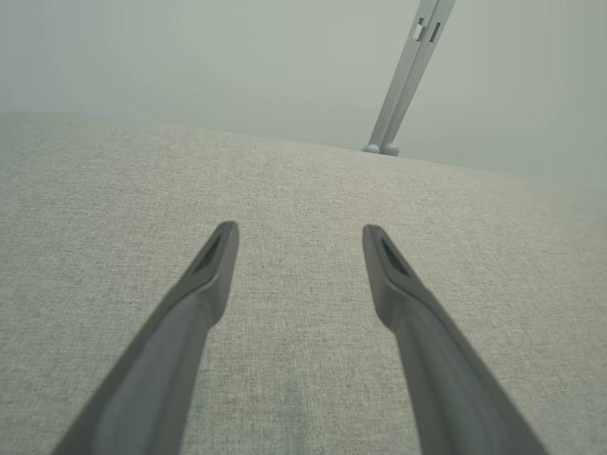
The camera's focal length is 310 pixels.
**Question:** Work out how far the surface at <480, 337> is from the camera's viewpoint. I need it in centimeters. Round it. Digits only.
**Answer:** 21

**Question:** How far from the camera would you say the surface at <247, 28> is, in centimeters? Round it. Digits only.
**Answer:** 47

**Question:** What depth would a depth sensor at the camera report for the surface at <8, 65>, in centimeters? Round it. Digits only.
**Answer:** 44

**Question:** How much distance separates the camera from the surface at <126, 36>, in centimeters? Round it. Digits only.
**Answer:** 44

**Question:** the depth at the surface at <460, 192>, in centimeters? Round it. Digits only.
**Answer:** 35

